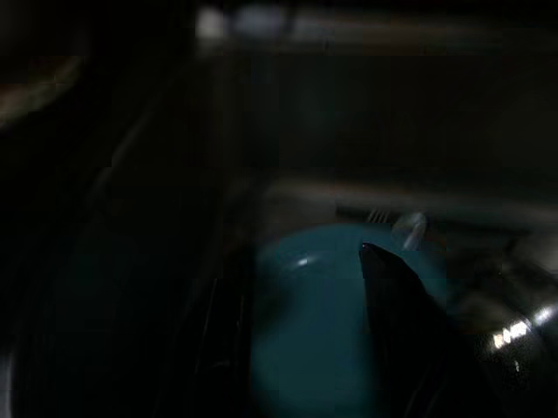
> Pick the nearer of the spot at [285, 209] and the spot at [229, 76].
spot at [229, 76]
> Camera-wise, the spot at [258, 199] or the spot at [273, 53], which is closer?
spot at [273, 53]
> Would the spot at [146, 115] be farther from the viewpoint than the spot at [260, 193]?
Nope.
> Find the real distance, not the image one, between the spot at [260, 193] and the spot at [229, 76]. In m, please. No need to be exact.
0.13
